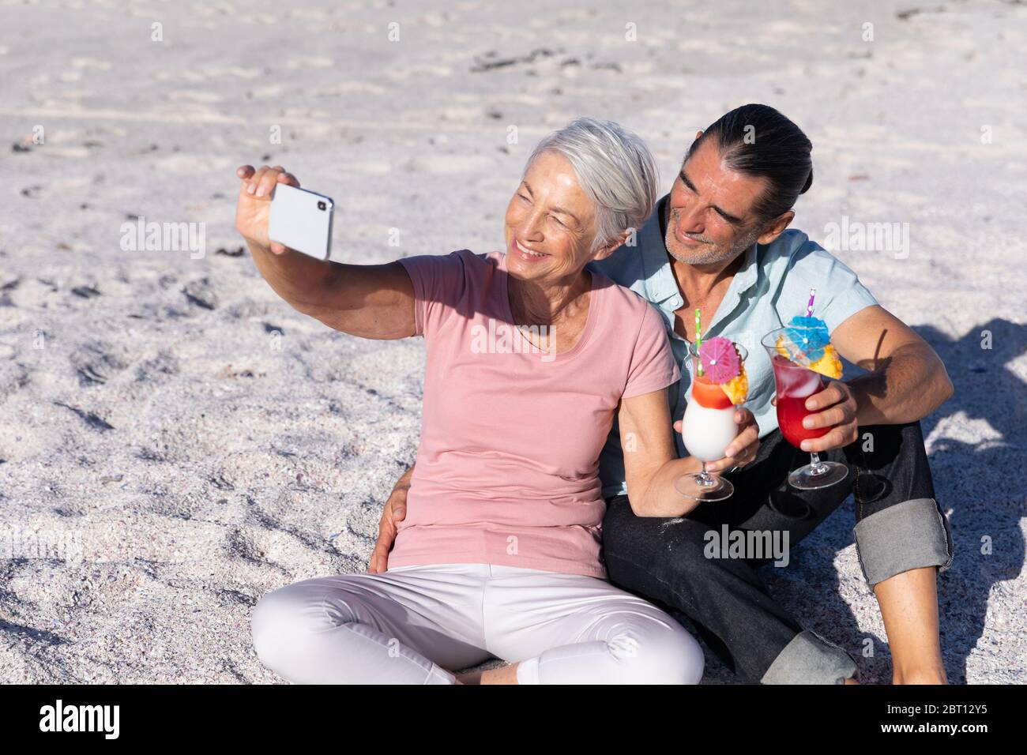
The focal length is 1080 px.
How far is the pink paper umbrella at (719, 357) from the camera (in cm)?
230.5
